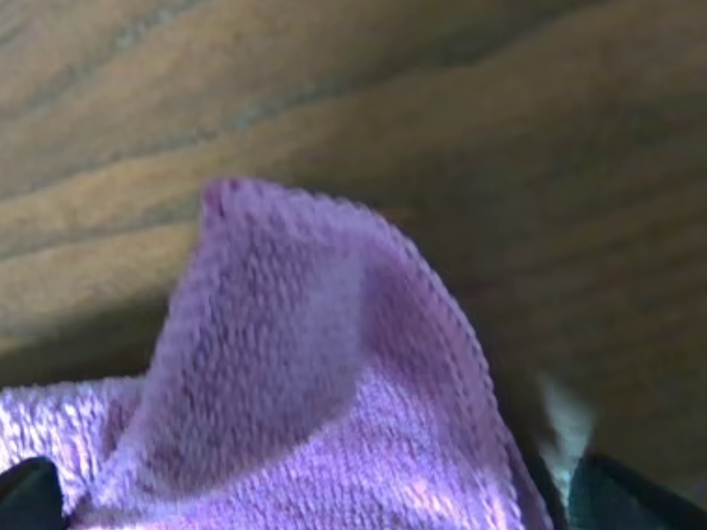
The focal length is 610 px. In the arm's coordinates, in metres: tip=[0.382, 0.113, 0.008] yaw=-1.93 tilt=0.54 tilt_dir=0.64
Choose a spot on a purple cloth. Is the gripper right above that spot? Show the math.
Purple cloth: at (297, 480)
Spot straight below the gripper: (352, 460)
Error right in the image: about -0.011 m
Error up in the image: about -0.006 m
Image right, in the arm's axes = (cos(yaw), sin(yaw)) = (cos(-1.93), sin(-1.93)) = (-0.352, -0.936)
Image up, in the arm's axes = (-sin(yaw), cos(yaw)) = (0.936, -0.352)
Move = error right * image right + error up * image up = -0.011 * (-0.352, -0.936) + (-0.006) * (0.936, -0.352) = (-0.002, 0.012) m
Goal = tip + move = (0.382, 0.113) + (-0.002, 0.012) = (0.380, 0.125) m
Length of the move = sqrt((-0.002)^2 + 0.012^2) = 0.012 m
Lined up (within 0.02 m)? 0.012 < 0.02, so yes
